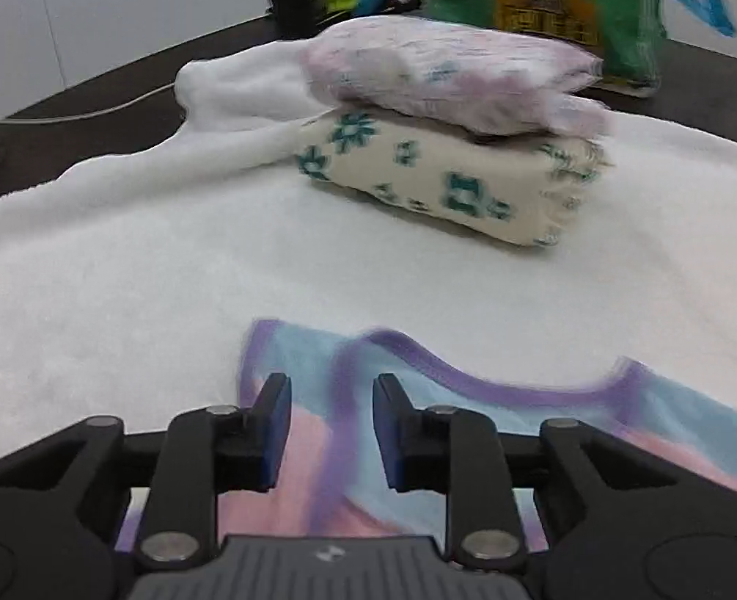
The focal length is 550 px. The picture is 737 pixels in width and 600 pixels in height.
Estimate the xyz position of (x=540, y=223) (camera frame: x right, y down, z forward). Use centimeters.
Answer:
(9.3, -4.0, 28.2)

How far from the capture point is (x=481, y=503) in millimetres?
68

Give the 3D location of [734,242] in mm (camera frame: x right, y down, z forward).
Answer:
(241, -32, 300)

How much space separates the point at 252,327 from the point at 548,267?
6.41 inches

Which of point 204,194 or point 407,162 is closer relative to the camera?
point 407,162

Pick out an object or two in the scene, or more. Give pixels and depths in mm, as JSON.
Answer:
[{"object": "green bag", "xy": [547, 6], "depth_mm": 485}]

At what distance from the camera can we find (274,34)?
29.47 inches

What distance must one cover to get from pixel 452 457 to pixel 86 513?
5.3cm

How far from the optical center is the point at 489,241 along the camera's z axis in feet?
1.032

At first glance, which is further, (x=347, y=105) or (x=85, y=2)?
(x=85, y=2)

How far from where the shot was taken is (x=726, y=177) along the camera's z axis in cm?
36.3

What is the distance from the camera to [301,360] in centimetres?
23.7

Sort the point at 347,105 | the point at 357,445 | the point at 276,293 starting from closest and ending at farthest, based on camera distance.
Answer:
the point at 357,445
the point at 276,293
the point at 347,105

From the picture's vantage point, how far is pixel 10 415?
8.83 inches

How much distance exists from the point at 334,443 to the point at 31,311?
20.5 centimetres

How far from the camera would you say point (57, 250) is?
330 mm

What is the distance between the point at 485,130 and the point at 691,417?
18.0 cm

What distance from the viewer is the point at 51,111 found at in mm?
577
